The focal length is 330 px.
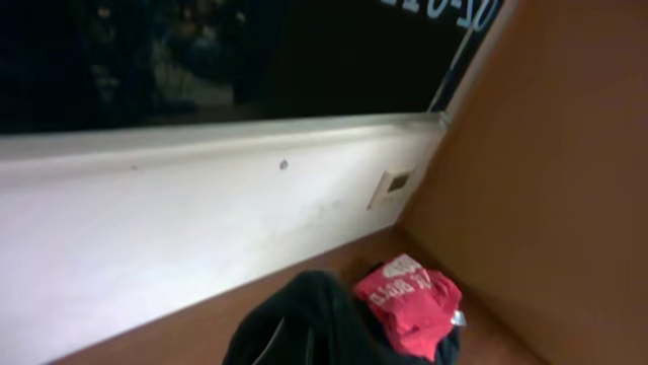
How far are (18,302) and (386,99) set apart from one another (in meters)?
0.724

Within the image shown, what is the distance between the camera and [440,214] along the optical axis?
99.0 centimetres

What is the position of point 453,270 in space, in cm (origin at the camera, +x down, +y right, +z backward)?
(26.4, 38.9, -99.4)

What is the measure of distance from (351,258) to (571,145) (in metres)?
0.589

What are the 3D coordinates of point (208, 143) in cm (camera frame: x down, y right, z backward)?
(-5.7, -16.9, -47.4)

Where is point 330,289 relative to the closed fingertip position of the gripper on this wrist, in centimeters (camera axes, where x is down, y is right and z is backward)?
(-0.6, 0.2, 0.9)

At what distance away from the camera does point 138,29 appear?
38.8 centimetres

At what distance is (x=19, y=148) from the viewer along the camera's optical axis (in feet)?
1.164

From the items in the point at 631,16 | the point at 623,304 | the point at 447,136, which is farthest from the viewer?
the point at 447,136

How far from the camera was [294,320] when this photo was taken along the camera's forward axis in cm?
7.0

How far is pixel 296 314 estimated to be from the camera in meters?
0.073

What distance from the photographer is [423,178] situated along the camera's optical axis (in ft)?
3.312

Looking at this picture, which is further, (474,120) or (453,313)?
(474,120)

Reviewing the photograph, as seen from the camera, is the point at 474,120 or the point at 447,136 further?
the point at 447,136

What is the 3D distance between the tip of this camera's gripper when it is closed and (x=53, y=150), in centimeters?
41.6

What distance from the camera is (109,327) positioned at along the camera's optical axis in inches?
22.17

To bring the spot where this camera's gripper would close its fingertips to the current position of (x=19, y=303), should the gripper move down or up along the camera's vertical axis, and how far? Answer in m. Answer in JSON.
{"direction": "down", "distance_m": 0.125}

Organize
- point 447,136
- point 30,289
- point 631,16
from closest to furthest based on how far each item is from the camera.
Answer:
point 30,289, point 631,16, point 447,136

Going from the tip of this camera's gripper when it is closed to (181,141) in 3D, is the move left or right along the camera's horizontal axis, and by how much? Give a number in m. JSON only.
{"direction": "left", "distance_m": 0.199}

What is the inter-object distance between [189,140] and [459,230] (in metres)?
0.785

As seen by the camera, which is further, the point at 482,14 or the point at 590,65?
the point at 482,14

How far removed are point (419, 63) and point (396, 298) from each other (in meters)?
0.524

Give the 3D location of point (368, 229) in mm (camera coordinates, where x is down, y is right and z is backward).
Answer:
(141, 131, -1000)

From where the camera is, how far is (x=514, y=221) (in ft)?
2.719

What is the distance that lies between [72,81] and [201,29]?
0.539 feet

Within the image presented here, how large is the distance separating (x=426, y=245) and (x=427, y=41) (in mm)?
620

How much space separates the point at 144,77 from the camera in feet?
1.380
